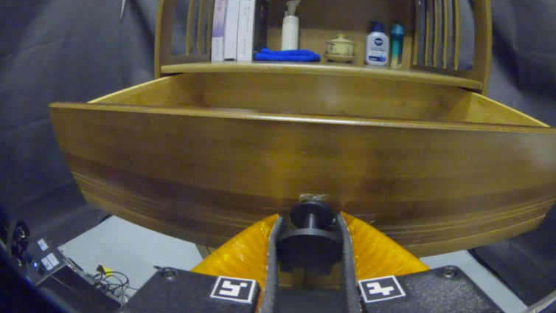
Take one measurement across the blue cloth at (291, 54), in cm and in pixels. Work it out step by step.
Physical size ≈ 15.1 cm
Opposite edges: (254, 54), (320, 55)
Size in pixels = √((320 − 254)² + (55 − 54)²) = 66 px
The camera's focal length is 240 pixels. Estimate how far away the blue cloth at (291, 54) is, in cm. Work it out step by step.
Distance = focal length × physical size / size in pixels = 240 × 15.1 / 66 = 54.9 cm
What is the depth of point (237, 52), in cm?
50.1
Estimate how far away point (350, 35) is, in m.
0.625
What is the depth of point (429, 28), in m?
0.496
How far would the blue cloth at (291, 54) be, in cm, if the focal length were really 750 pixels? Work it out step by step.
Distance = focal length × physical size / size in pixels = 750 × 15.1 / 66 = 171.6 cm
